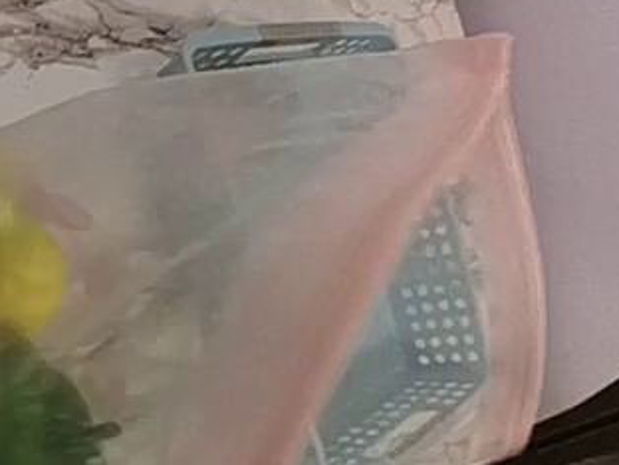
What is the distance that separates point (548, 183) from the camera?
0.748 m

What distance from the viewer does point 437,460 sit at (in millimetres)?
161

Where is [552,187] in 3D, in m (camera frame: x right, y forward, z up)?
(0.280, 0.744, 0.057)

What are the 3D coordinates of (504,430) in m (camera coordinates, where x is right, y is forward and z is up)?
(0.050, 0.158, -0.047)

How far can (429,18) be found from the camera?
0.714 m

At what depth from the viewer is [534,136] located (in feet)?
2.479

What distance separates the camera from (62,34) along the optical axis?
0.397 m

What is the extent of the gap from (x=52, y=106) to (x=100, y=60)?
51mm

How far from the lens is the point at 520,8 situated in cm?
75.0

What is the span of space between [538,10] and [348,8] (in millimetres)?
267

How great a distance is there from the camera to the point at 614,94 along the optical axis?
68.7cm

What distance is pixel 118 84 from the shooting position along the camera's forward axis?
420 mm

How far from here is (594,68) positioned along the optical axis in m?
0.699

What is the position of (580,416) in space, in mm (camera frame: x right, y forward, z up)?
(72, 161, -45)
